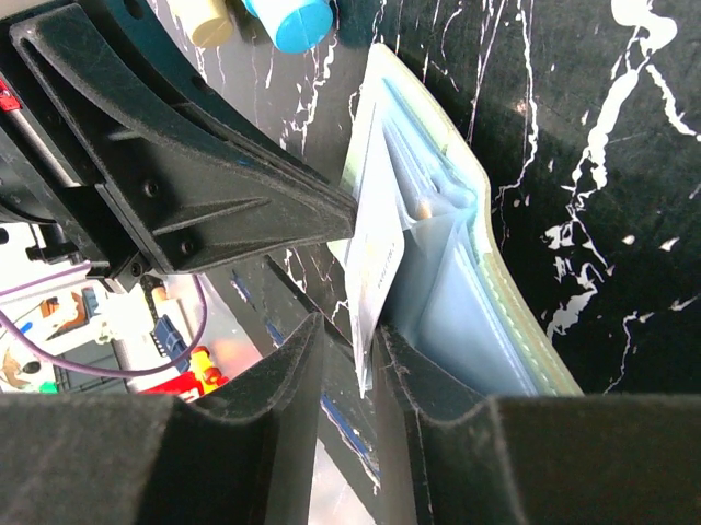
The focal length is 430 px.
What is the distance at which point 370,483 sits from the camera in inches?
11.05

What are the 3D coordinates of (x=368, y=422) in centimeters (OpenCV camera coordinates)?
(1.1, 9.7, 26.6)

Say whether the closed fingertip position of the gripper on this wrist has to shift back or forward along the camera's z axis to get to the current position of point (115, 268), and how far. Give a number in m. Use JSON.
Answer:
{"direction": "forward", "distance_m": 0.021}

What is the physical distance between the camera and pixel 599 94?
0.098 meters

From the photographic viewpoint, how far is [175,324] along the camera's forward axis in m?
0.792

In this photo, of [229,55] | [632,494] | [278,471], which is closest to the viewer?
[632,494]

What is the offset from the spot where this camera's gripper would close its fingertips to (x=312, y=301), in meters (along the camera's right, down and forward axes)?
(-0.023, 0.002, 0.123)

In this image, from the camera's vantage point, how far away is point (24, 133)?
0.137 metres

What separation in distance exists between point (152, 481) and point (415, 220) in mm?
100

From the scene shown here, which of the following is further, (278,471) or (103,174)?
(103,174)

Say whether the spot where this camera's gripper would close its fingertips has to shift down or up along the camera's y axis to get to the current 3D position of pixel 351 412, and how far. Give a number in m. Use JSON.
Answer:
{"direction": "down", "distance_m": 0.077}

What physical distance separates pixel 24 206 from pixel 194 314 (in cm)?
53.6

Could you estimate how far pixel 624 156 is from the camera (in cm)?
9.7

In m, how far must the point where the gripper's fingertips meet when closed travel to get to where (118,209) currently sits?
0.096

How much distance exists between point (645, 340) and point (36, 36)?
18.3 centimetres

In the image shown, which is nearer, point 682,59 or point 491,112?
point 682,59

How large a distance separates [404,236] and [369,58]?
0.240 ft

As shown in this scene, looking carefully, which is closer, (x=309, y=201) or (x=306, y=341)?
(x=306, y=341)

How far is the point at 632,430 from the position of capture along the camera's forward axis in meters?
0.032

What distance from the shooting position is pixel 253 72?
0.242m

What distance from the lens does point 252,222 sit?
0.175 meters

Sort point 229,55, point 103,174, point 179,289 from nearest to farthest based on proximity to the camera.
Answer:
1. point 103,174
2. point 229,55
3. point 179,289

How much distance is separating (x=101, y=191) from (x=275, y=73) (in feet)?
0.362

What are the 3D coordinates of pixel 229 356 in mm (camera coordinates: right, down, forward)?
(-156, 114, 550)

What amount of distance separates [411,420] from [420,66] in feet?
0.387

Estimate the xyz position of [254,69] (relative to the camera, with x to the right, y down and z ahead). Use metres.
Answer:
(-0.054, -0.111, 0.239)

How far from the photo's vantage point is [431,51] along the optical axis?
13.4cm
